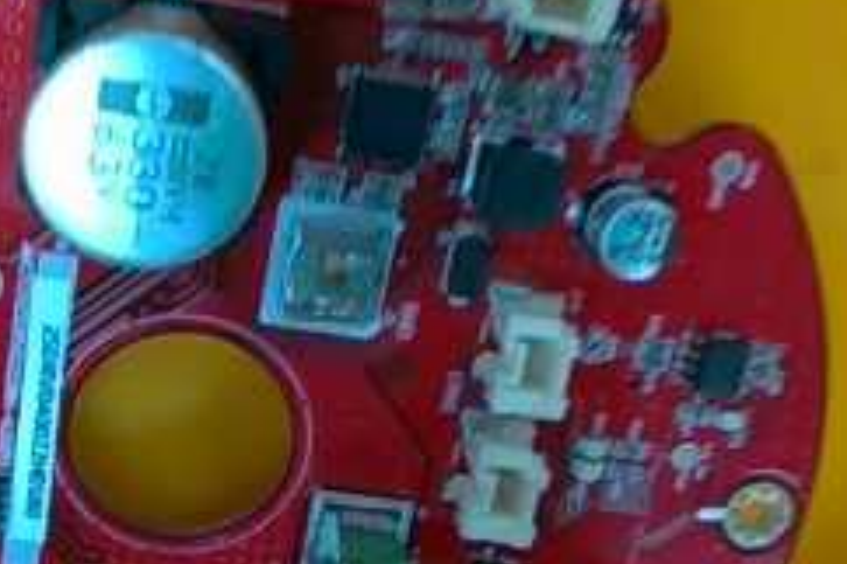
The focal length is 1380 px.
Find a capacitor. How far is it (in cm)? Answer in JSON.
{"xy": [155, 134], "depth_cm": 8.8}
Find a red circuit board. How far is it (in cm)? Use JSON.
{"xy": [645, 534], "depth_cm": 11.9}
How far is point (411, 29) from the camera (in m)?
0.103
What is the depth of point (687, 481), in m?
0.118
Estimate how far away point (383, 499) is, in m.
0.115
